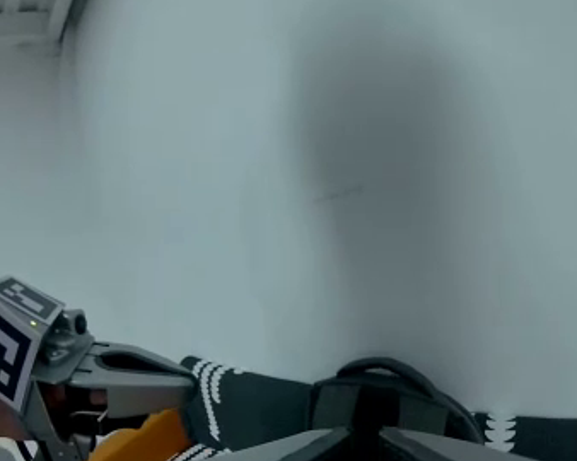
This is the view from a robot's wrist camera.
**Question:** So how far is the spot at (x=472, y=212) from the spot at (x=243, y=250)? Measure in meters. Just the number.
**Answer:** 0.391

**Question:** So how far is the spot at (x=516, y=82) from the spot at (x=526, y=291)? Measure in meters. Just the number.
**Answer:** 0.236

**Question:** So how far is the spot at (x=453, y=224) from the spot at (x=485, y=161)? Measure in meters. Just the number.
**Answer:** 0.081

**Question:** What's the distance to the spot at (x=472, y=212) from the camera position? Measure in meters. Just the number.
**Answer:** 0.247

**Question:** In this picture, how far from the camera is the spot at (x=516, y=82)? Measure in meters. Just the number.
**Answer:** 0.201

**Question:** The spot at (x=485, y=161) is how far from the camera? Measure in meters. Just the number.
**Answer:** 0.234

**Question:** Between the spot at (x=526, y=291) and the spot at (x=243, y=250), which is nearer the lens?
**Answer:** spot at (x=526, y=291)

